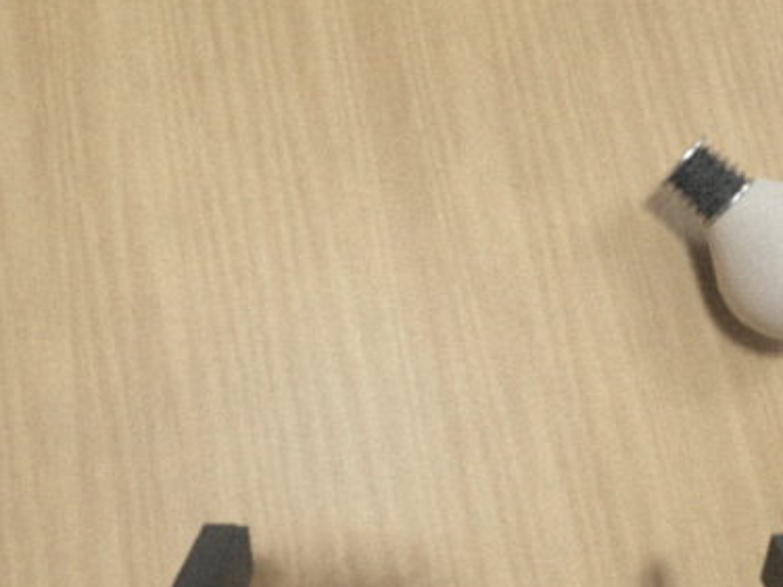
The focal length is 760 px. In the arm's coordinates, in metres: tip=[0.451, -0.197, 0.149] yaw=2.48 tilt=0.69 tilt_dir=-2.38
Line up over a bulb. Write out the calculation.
Bulb: at (781, 247)
Where the gripper would land if lowered straight down: (452, 534)
Gap right in the picture ≈ 0.070 m
Gap up in the picture ≈ 0.066 m
Picture right, in the arm's axes = (cos(yaw), sin(yaw)) = (cos(2.48), sin(2.48)) = (-0.789, 0.614)
Picture up, in the arm's axes = (-sin(yaw), cos(yaw)) = (-0.614, -0.789)
Move = gap right × picture right + gap up × picture up = 0.070 × (-0.789, 0.614) + 0.066 × (-0.614, -0.789) = (-0.096, -0.009) m
New position = tip + move = (0.451, -0.197) + (-0.096, -0.009) = (0.355, -0.206) m
Distance to move = √((-0.096)² + (-0.009)²) = 0.096 m
Lined up before the move (within 0.02 m)? 0.096 ≥ 0.02, so no
